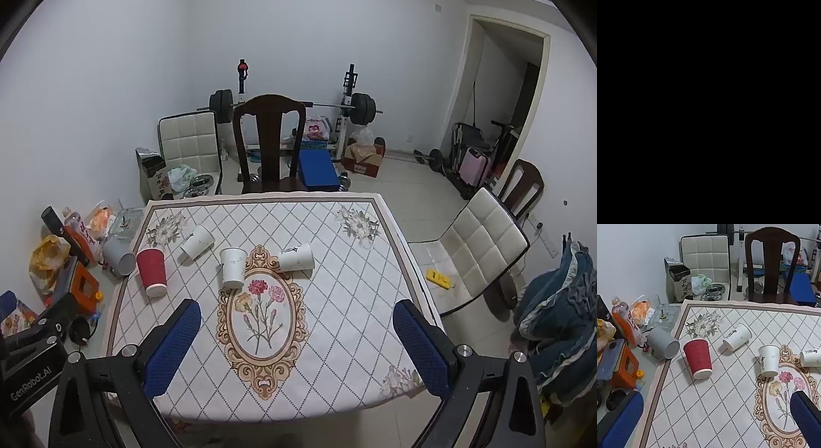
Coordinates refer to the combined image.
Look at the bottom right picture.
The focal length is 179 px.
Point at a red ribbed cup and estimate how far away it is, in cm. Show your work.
Pixel: (698, 359)
Edge pixels: (694, 339), (701, 379)
Size in the image = √((701 − 694)² + (379 − 339)²) = 41 px
True size ≈ 13.3 cm
Depth = focal length × true size / size in the image = 179 × 13.3 / 41 = 58.1 cm
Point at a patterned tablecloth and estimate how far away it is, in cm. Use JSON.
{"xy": [743, 419], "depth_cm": 48.9}
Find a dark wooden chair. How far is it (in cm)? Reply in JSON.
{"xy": [769, 264], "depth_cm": 125.1}
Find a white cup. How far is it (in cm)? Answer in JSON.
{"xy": [737, 337], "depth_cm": 62.2}
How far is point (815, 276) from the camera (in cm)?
206.6
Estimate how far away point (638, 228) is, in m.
0.769
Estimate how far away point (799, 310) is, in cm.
77.2
